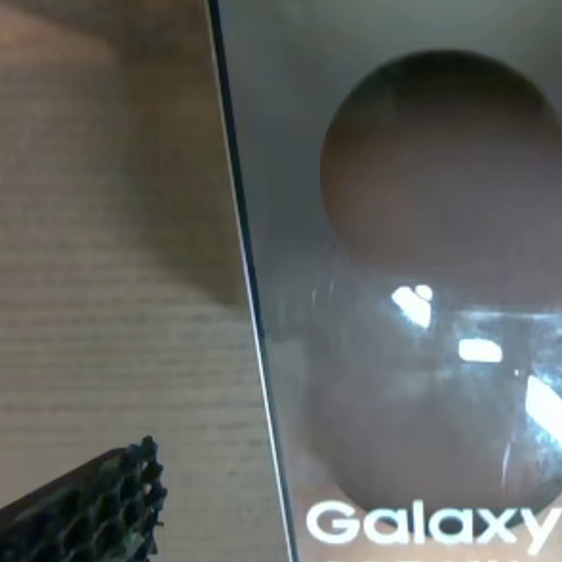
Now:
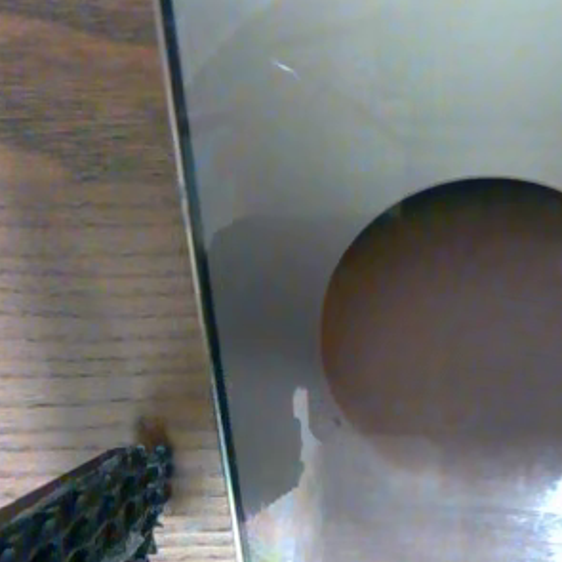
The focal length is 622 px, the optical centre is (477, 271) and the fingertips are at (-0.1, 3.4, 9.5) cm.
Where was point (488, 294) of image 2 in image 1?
[445, 144]
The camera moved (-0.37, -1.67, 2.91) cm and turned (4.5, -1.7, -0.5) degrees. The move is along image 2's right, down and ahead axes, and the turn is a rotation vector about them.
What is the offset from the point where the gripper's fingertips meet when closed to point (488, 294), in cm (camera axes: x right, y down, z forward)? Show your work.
In image 1: (445, 144)
Lens distortion: small
Without the rotation = (445, 144) rotated by (-4.5, 1.7, 0.5) degrees = (465, 194)
Disparity in y = 194 - 294 = -100 px
Pixels from centre = 194 - 271 = -77 px
Depth = (focal length * move down - pixels from centre * move ahead) / disparity = (622 * (-1.67) - (-77) * 2.91) / (-100) = (-1038.74 - (-224.07)) / (-100) = -814.67 / (-100) = 8.1 cm
Right of the camera = (x - centre x) * depth / focal length = (488 - 477) * 8.1 / 622 = 0.1 cm
Down from the camera = (y - centre y) * depth / focal length = (294 - 271) * 8.1 / 622 = 0.3 cm
From the fingertips = (right, down, depth) - fingertips = (0.1, 0.3, 8.1) - (-0.1, 3.4, 9.5) = (0.2, -3.1, -1.4) cm
Would the fingertips close on that exact spot? no
